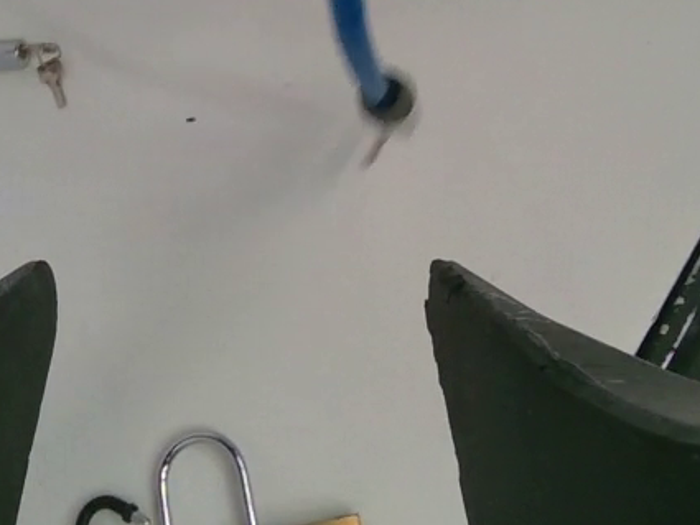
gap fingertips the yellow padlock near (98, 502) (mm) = 310
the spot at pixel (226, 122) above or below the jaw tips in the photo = above
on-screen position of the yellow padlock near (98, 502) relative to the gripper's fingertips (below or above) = below
